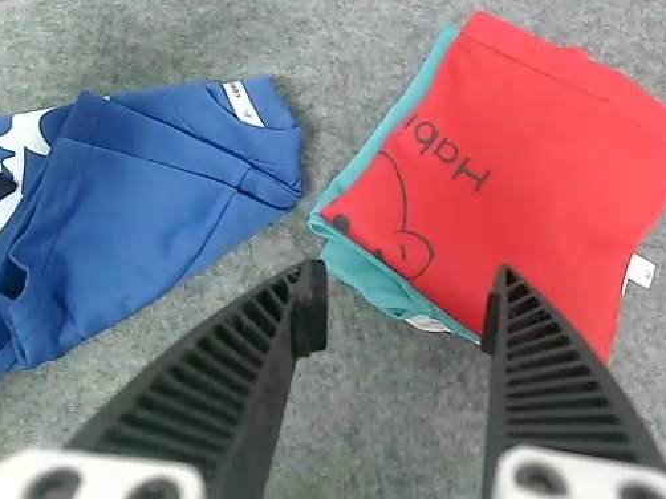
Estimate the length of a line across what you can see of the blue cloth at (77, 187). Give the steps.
Physical size ≈ 12.3 cm
Edge pixels: (41, 110), (134, 311)
Size in the image = √((134 - 41)² + (311 - 110)²) = 221 px
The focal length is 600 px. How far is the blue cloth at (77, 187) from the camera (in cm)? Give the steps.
Distance from the camera = focal length × physical size / size in the image = 600 × 12.3 / 221 = 33.4 cm
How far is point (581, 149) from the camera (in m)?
0.32
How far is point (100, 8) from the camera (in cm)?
37.0
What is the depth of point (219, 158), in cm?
32.9
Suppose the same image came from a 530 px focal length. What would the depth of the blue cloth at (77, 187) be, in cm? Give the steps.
Distance from the camera = focal length × physical size / size in the image = 530 × 12.3 / 221 = 29.5 cm
